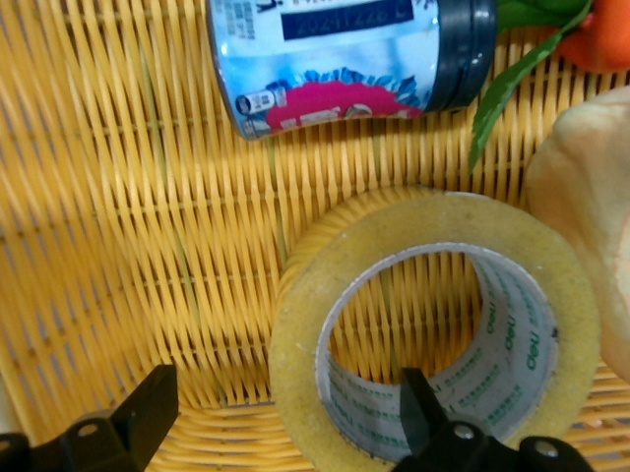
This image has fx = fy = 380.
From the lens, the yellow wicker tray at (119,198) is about 6.4 in away.
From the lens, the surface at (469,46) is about 4.3 in away.
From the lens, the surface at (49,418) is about 5.3 in away.
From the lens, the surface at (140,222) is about 6.5 in away.
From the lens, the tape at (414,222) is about 4.6 in away.
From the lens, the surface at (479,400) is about 6.0 in away.
